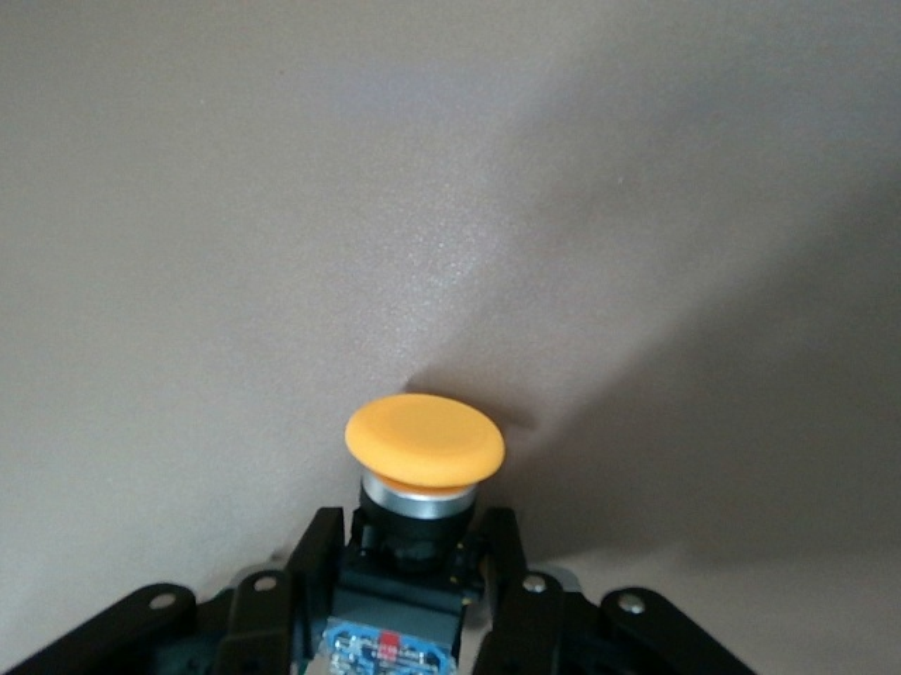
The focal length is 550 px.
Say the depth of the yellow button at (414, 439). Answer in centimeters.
12.9 centimeters.
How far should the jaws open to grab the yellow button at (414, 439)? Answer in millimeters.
38 millimeters.
